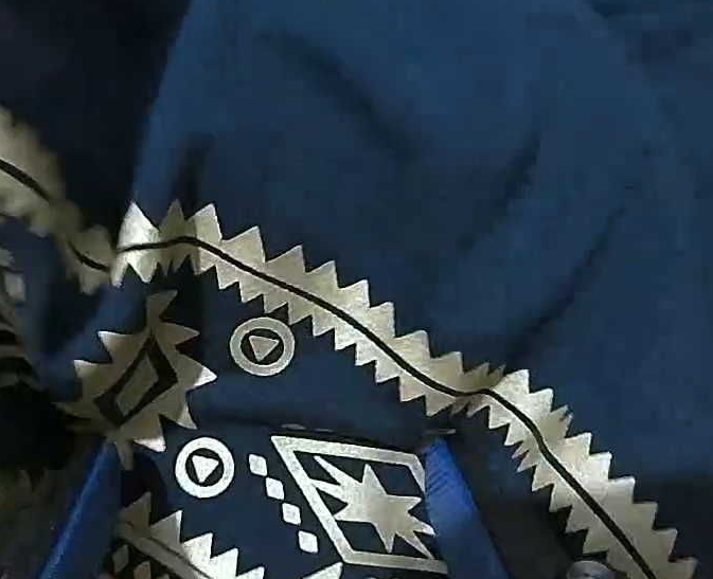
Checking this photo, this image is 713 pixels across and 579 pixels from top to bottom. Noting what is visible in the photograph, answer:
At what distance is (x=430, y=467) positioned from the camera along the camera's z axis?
10.9 centimetres

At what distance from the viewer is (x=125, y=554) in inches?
4.49

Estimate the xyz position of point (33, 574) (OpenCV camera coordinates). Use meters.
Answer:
(-0.040, 0.037, 0.070)

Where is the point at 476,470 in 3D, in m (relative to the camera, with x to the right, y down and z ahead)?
(0.020, 0.029, 0.103)

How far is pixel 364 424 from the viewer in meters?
0.12

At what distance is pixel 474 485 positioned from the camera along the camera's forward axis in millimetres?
97

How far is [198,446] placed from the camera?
0.394 feet

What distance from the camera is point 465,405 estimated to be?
0.12 meters

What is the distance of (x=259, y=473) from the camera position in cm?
11.8

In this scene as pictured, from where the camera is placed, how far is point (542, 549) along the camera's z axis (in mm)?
83

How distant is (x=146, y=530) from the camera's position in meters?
0.12

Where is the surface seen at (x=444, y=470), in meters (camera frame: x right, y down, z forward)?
(0.015, 0.029, 0.104)
